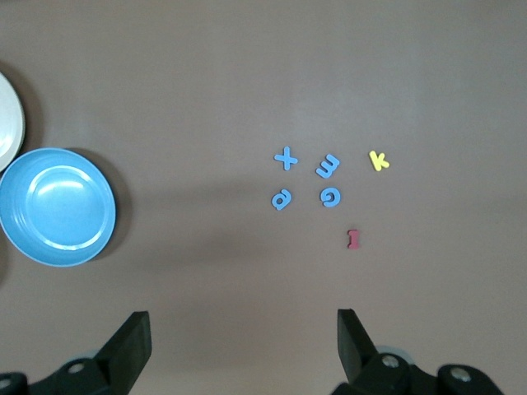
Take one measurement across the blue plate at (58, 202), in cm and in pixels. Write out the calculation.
Physical size ≈ 19.9 cm
Edge pixels: (57, 148), (57, 266)
Size in the image = 266 − 148 = 118 px
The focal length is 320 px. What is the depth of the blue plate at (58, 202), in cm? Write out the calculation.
Depth = focal length × physical size ÷ size in the image = 320 × 19.9 ÷ 118 = 54.0 cm
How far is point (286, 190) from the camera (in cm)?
52.5
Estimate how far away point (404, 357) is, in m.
0.565
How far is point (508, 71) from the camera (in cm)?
49.0
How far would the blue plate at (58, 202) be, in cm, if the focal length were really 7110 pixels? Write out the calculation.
Depth = focal length × physical size ÷ size in the image = 7110 × 19.9 ÷ 118 = 1199.1 cm
